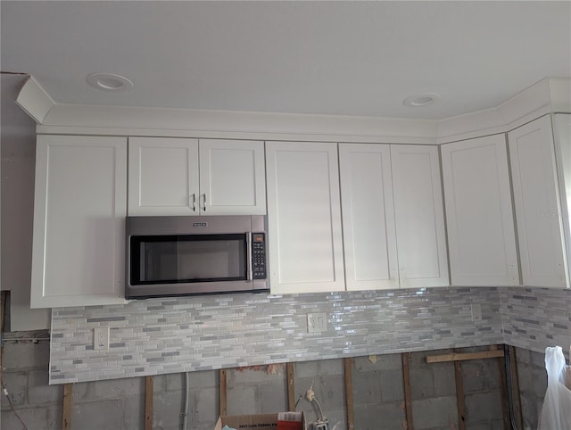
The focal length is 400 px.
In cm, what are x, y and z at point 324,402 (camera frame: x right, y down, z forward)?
(22, 106, 224)

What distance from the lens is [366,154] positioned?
2.20 metres

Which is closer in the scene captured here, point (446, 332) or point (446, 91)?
point (446, 91)

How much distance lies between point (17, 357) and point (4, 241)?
0.62 meters

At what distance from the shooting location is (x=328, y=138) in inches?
85.4

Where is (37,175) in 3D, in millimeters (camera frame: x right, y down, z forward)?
(-1165, -186, 1871)

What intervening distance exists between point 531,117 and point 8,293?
281 cm

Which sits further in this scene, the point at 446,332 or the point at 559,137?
the point at 446,332

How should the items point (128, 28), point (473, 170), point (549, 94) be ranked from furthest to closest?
point (473, 170) → point (549, 94) → point (128, 28)

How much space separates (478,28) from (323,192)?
40.5 inches

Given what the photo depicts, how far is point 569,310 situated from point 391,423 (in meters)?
1.14

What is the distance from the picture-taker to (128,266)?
1.84 meters

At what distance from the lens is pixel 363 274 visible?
6.94 ft

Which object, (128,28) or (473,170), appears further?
(473,170)

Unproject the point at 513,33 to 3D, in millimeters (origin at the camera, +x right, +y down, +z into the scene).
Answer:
(804, -640, 1407)

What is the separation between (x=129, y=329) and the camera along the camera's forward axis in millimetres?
2113

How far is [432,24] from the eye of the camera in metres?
1.34

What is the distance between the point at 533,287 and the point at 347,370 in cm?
110

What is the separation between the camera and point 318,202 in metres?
2.12

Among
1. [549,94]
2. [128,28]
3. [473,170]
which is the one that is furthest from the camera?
[473,170]

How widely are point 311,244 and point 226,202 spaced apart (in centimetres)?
49

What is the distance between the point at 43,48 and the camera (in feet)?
4.65

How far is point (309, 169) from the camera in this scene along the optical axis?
2.13 metres
